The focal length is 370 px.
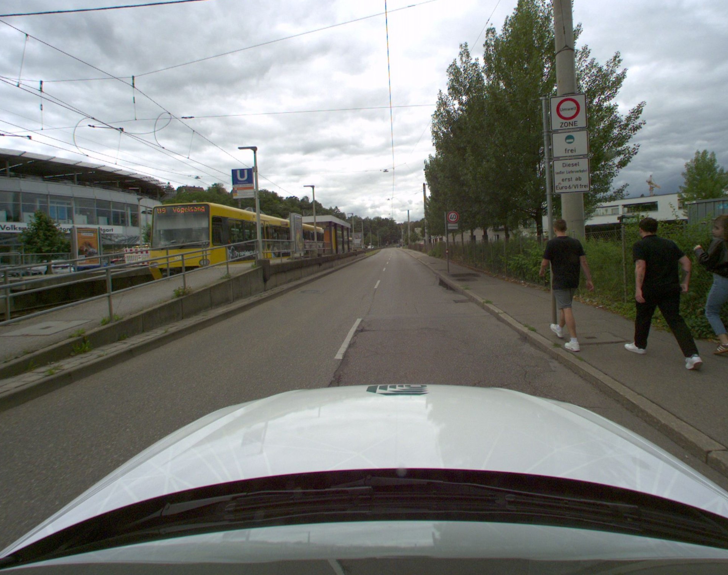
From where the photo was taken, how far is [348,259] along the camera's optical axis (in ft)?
113

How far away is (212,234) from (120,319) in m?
8.52

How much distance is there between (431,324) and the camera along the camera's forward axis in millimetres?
7514

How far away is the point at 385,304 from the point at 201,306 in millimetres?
4618

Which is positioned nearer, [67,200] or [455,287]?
[455,287]

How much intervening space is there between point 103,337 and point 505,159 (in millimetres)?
14333

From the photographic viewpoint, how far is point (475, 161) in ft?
54.7

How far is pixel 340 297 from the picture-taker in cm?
1194

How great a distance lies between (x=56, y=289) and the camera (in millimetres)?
15712

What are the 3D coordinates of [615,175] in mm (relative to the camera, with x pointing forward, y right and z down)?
(13354, 9901, -4290)

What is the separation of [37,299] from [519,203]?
62.8 ft

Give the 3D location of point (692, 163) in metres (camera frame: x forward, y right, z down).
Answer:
(37.00, 36.49, -13.49)

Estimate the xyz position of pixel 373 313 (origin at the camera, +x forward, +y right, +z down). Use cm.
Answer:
(901, 27, 60)

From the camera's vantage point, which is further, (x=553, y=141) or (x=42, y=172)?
(x=42, y=172)

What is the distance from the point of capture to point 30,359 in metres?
5.01

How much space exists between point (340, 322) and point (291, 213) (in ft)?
33.7

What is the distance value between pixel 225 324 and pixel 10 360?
3.50 meters

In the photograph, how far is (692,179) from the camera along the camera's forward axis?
36242 millimetres

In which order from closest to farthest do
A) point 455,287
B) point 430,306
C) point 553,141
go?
point 553,141 < point 430,306 < point 455,287

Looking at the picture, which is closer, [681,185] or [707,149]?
[707,149]

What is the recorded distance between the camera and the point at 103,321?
22.0ft

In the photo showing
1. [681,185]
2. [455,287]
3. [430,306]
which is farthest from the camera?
[681,185]

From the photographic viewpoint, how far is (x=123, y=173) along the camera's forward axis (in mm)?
50199
